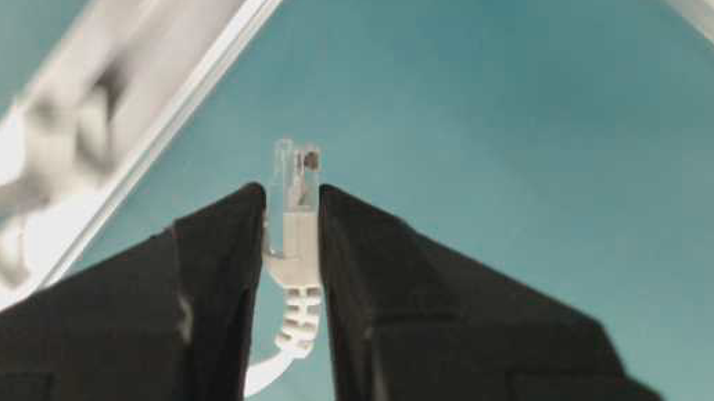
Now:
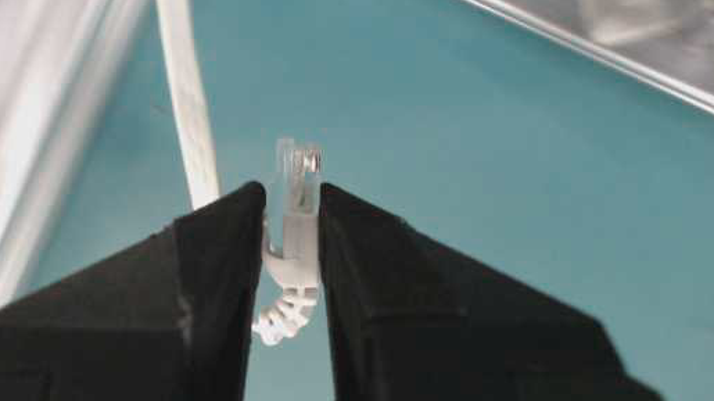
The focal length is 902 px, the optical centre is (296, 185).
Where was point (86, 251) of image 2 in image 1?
[200, 191]
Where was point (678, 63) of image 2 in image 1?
out of view
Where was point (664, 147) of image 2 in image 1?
out of view
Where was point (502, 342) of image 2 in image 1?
on the gripper
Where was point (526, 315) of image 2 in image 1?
on the gripper
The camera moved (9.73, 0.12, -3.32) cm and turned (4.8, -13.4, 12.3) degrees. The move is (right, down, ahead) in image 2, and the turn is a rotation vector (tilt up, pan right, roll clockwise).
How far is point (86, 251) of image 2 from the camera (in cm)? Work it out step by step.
In image 1: (200, 191)
Lens distortion: small
Corrected for the turn = (200, 191) rotated by (-4.8, 13.4, -12.3) degrees = (422, 264)
Parallax in x = 422 - 86 = 336 px
Pixels from centre = 422 - 296 = 126 px
Depth = (focal length * move right - pixels from centre * move ahead) / parallax = (902 * 9.73 - 126 * (-3.32)) / 336 = (8776.46 - (-418.32)) / 336 = 9194.78 / 336 = 27.4 cm
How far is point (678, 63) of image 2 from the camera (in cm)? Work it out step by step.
In image 1: out of view, so can't triangulate
Depth ≈ 19.5 cm
